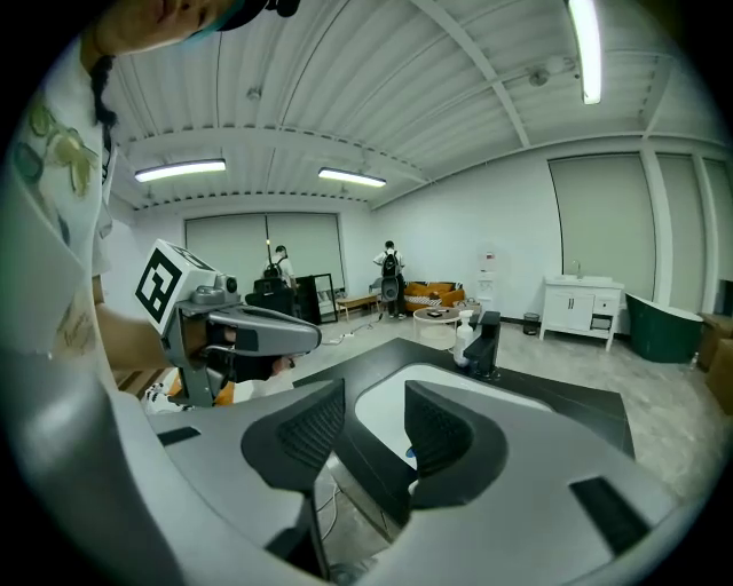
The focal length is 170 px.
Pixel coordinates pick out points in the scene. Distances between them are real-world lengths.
(1) Kindly provide the distance between the point at 402,317 and the point at 454,315. A rough figure will do.
Solution: 1.6 m
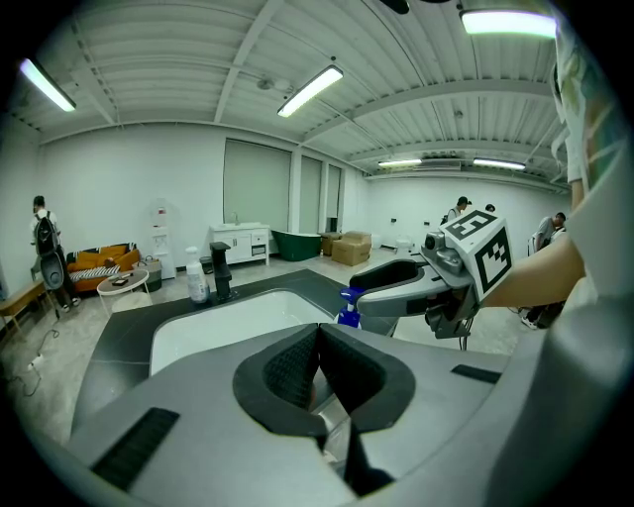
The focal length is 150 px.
(2) Kindly provide the distance between the point at 343,196 and the point at 409,169. A rough figure will do.
Solution: 2.3 m
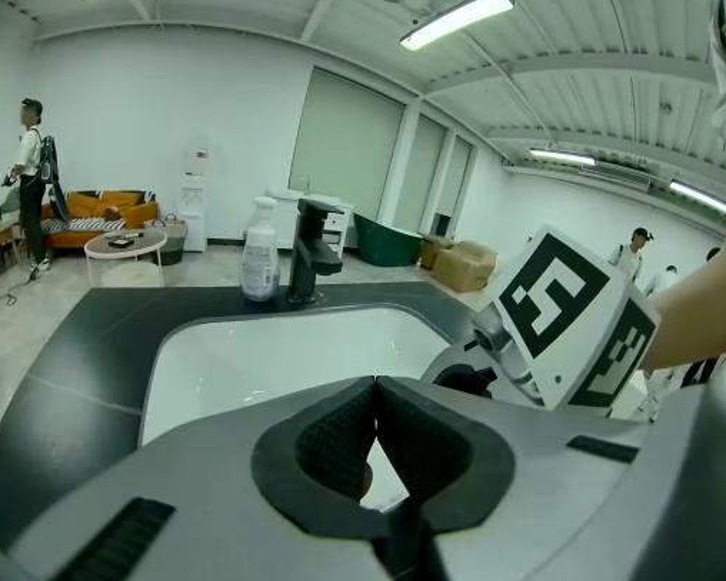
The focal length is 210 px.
(3) Kindly provide the distance between the point at 430,127 and the point at 453,324. A rough figure will do.
Solution: 4.2 m
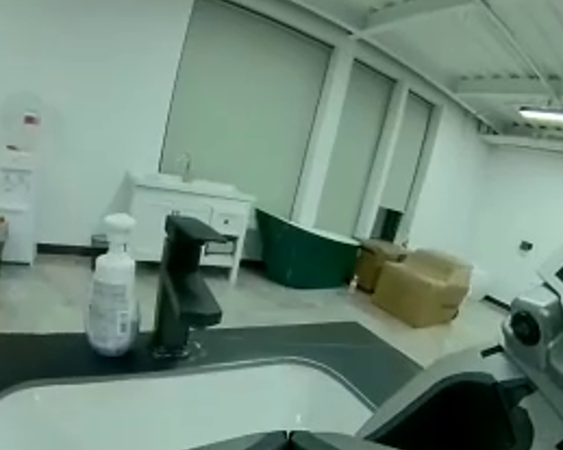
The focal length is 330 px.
(4) Kindly provide the distance between the point at 559,144 and the point at 320,90. A rough figure will do.
Solution: 3.5 m
